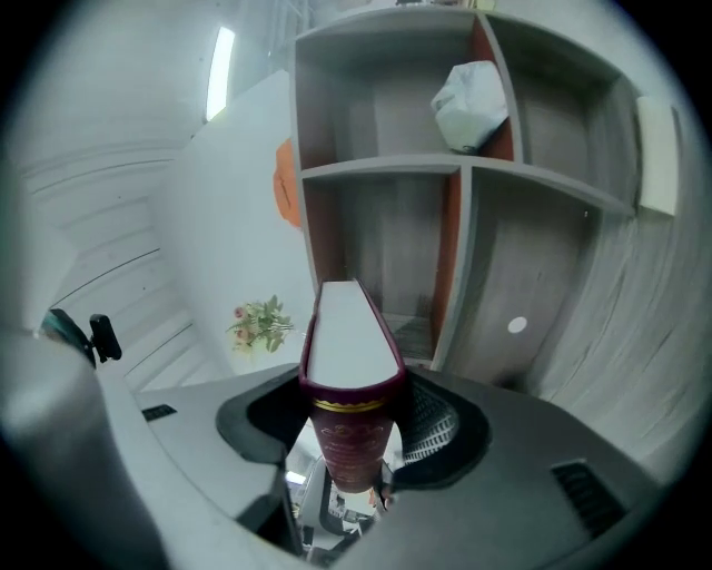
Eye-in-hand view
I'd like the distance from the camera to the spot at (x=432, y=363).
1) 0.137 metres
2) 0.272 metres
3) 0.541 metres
2
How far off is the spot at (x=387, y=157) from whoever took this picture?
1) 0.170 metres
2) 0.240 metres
1
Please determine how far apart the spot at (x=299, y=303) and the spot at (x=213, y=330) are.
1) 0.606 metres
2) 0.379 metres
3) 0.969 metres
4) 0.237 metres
3
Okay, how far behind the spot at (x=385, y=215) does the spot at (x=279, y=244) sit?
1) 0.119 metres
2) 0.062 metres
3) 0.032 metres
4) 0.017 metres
1
